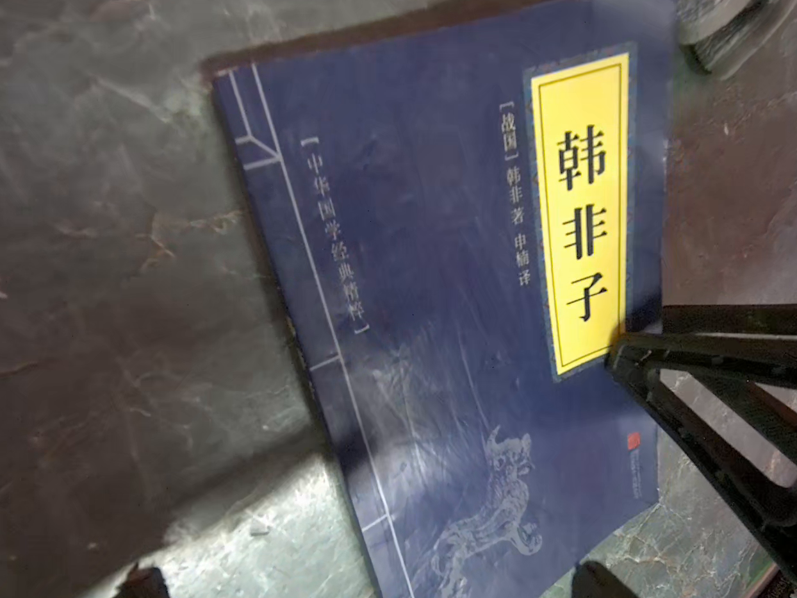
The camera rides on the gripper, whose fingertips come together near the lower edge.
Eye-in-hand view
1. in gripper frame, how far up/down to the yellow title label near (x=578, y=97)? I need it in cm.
9.1 centimeters up.
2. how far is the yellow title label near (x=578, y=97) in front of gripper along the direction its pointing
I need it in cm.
8.8 centimeters.
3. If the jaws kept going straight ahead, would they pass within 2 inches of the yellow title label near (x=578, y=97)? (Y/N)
N.
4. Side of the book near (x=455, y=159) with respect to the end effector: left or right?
Right.
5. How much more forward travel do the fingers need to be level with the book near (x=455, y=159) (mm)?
70 millimeters.
